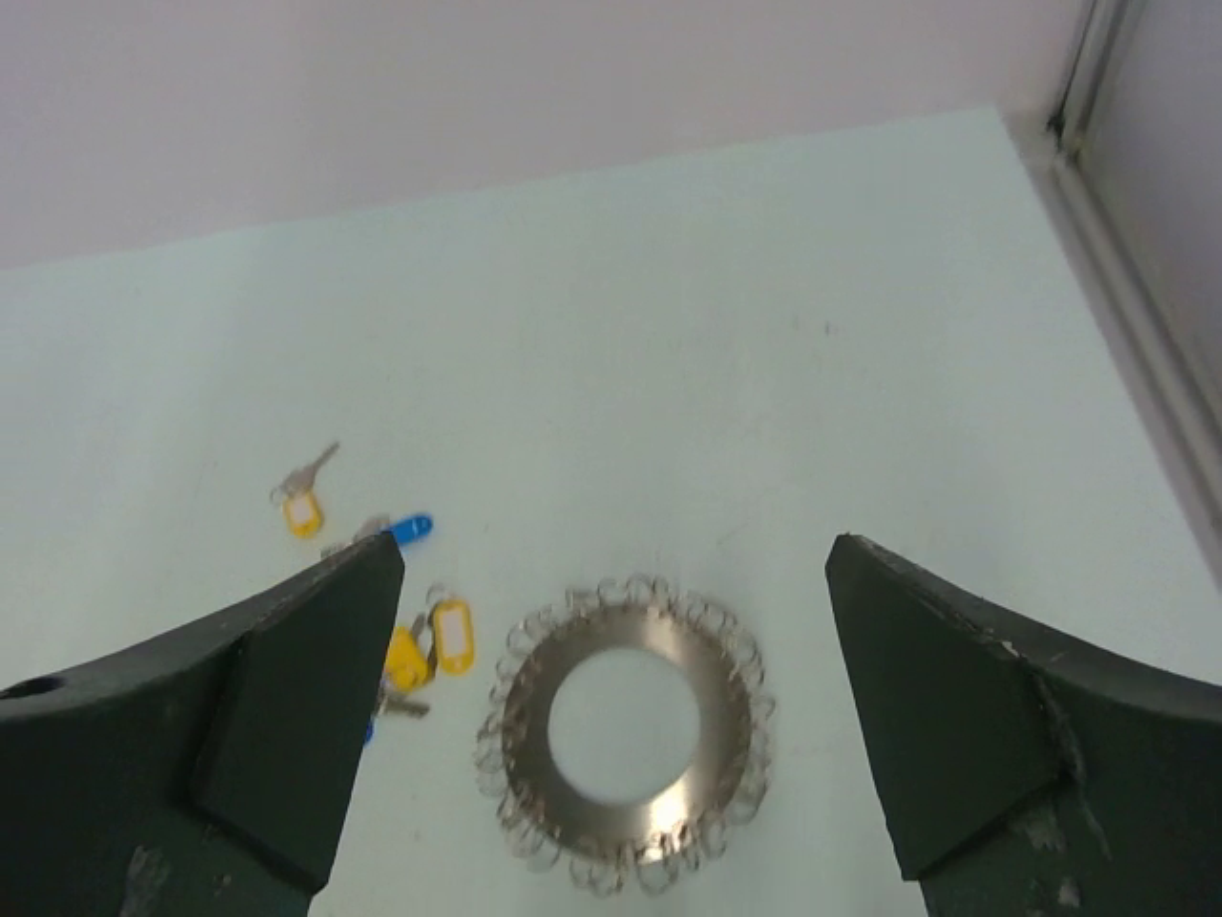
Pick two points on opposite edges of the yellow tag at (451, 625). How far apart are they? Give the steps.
True size: about 4.7 cm
Endpoints: (448, 598), (459, 674)
Apparent size = sqrt((459 - 448)^2 + (674 - 598)^2) = 77 px
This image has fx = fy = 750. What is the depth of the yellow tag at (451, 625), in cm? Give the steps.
Distance = focal length * true size / apparent size = 750 * 4.7 / 77 = 45.8 cm
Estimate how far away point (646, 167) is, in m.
0.649
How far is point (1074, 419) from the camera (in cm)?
44.7
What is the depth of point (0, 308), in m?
0.735
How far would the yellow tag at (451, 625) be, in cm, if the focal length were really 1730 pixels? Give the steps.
Distance = focal length * true size / apparent size = 1730 * 4.7 / 77 = 105.6 cm
